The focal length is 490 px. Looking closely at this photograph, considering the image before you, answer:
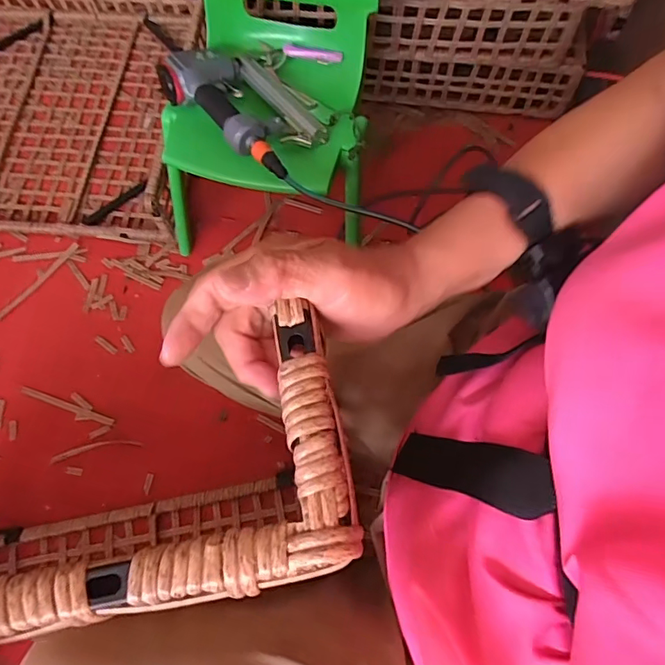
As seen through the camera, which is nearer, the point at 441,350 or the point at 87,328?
the point at 441,350

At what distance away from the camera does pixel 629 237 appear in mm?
218

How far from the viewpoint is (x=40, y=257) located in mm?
989

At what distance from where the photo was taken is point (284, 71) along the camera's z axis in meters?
0.853

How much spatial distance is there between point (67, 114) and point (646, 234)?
4.091 feet

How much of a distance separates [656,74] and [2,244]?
111.0cm

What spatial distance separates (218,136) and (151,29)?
2.380 feet

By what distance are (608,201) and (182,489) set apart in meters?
0.788

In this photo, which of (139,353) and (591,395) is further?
(139,353)

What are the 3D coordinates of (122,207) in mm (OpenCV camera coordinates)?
(-436, -259, 1019)

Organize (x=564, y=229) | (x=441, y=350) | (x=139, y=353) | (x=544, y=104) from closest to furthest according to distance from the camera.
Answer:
(x=564, y=229)
(x=441, y=350)
(x=139, y=353)
(x=544, y=104)

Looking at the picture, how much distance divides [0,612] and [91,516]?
2.234 ft

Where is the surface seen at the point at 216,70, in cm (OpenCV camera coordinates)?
(-17.6, -39.6, 74.2)

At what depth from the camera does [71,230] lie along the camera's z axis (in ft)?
3.203

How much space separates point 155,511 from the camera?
31.24 inches

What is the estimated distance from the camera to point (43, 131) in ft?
3.567

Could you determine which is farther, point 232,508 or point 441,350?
point 232,508

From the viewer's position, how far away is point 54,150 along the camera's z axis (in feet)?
3.519

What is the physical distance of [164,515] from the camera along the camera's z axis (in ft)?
2.624

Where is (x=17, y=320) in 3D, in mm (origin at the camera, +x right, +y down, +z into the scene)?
(-608, -24, 946)

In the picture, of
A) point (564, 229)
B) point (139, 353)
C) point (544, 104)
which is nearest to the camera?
point (564, 229)

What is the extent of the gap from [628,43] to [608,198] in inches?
38.50

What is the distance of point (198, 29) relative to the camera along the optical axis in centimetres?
102.4
